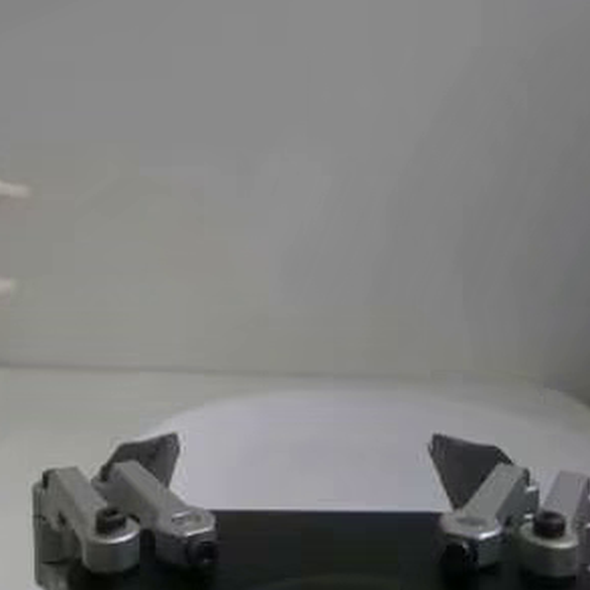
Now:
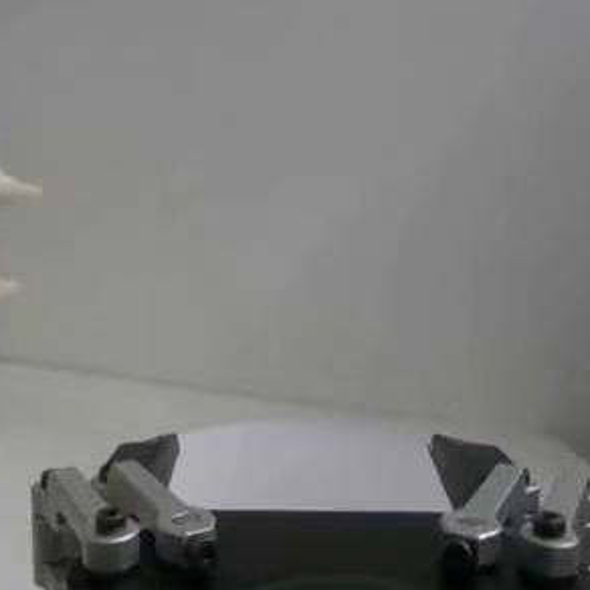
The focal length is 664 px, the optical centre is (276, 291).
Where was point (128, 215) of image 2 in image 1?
[117, 209]
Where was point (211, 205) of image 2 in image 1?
[197, 191]
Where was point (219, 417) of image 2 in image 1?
[224, 397]
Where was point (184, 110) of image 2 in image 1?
[162, 100]
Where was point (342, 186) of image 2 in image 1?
[324, 161]
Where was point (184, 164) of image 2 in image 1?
[167, 154]
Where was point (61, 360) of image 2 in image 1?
[66, 358]
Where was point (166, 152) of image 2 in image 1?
[148, 144]
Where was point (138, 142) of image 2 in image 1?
[119, 136]
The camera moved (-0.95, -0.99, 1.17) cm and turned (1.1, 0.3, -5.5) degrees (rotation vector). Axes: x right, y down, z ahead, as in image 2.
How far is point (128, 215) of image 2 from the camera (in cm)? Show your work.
In image 1: (117, 209)
Lens distortion: small
Without the rotation = (117, 209) rotated by (-1.1, -0.3, 5.5) degrees = (122, 207)
Parallax in y = 207 - 215 = -8 px, too small to triangulate
Estimated depth ~ 70.1 cm
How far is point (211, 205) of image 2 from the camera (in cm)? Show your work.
In image 1: (197, 191)
Lens distortion: small
Without the rotation = (197, 191) rotated by (-1.1, -0.3, 5.5) degrees = (203, 197)
Parallax in x = 203 - 211 = -8 px, too small to triangulate
Estimated depth ~ 70.3 cm
